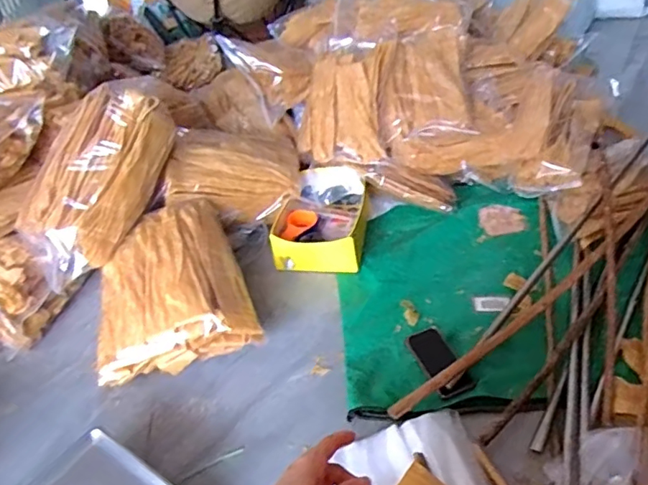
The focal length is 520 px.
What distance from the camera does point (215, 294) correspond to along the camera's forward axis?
1.079 meters

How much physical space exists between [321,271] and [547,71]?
83.3 centimetres

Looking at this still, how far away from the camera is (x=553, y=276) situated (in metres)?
1.186

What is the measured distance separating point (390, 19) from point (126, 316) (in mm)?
1107

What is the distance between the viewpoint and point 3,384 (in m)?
1.144

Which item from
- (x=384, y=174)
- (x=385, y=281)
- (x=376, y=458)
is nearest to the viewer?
(x=376, y=458)

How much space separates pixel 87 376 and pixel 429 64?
119.0 cm

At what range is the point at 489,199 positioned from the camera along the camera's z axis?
1454 mm

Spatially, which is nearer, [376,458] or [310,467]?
[310,467]

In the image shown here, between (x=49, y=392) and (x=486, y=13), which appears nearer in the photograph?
(x=49, y=392)

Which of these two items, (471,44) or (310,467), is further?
(471,44)

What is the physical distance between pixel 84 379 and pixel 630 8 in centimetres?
263.4

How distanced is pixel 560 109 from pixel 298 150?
0.712 metres

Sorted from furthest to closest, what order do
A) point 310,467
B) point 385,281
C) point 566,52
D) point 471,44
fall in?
point 566,52
point 471,44
point 385,281
point 310,467

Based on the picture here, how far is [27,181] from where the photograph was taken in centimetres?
131.1

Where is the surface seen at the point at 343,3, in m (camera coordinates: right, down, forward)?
(0.060, -0.749, 1.635)

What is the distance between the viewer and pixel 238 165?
133.9cm

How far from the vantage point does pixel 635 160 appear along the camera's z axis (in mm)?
1295

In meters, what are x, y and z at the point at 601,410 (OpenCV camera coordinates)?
(0.493, 0.299, 0.926)

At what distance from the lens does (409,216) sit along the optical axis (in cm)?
142.0

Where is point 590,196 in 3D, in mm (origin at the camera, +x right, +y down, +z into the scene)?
(642, -110, 1254)

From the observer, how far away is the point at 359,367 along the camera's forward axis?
1071 millimetres

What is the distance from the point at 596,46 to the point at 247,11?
1.679 m
